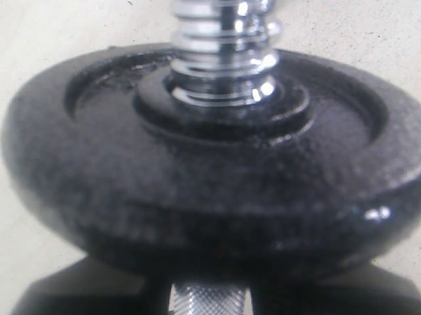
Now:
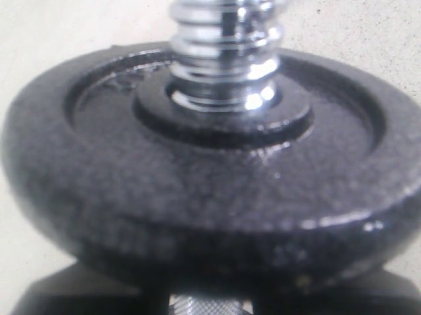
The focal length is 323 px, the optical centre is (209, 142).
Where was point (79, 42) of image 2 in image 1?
[35, 60]
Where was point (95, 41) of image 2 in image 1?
[51, 58]
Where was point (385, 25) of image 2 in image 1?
[332, 49]
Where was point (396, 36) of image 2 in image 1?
[343, 60]
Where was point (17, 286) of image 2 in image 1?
out of view
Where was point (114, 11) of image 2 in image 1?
[70, 29]
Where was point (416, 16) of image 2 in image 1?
[362, 41]
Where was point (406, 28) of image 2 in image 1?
[353, 53]
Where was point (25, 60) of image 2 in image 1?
out of view
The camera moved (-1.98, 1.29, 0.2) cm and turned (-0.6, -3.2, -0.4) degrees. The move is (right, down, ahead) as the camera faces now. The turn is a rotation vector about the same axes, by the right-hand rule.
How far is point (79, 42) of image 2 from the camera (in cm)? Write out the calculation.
Match in image 1: (35, 60)
Lens distortion: small
With the camera's turn undone = (35, 60) rotated by (0.6, 3.2, 0.4) degrees = (58, 58)
Parallax in x = 58 − 79 = -21 px
Pixels from centre = 58 − 209 = -151 px
Depth = (focal length × move right − pixels from centre × move ahead) / parallax = (323 × (-1.98) − (-151) × 0.2) / (-21) = (-639.54 − (-30.2)) / (-21) = -609.34 / (-21) = 29.0 cm
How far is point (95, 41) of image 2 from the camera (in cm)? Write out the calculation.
Match in image 1: (51, 58)
Lens distortion: small
With the camera's turn undone = (51, 58) rotated by (0.6, 3.2, 0.4) degrees = (73, 56)
Parallax in x = 73 − 95 = -22 px
Pixels from centre = 73 − 209 = -136 px
Depth = (focal length × move right − pixels from centre × move ahead) / parallax = (323 × (-1.98) − (-136) × 0.2) / (-22) = (-639.54 − (-27.2)) / (-22) = -612.34 / (-22) = 27.8 cm
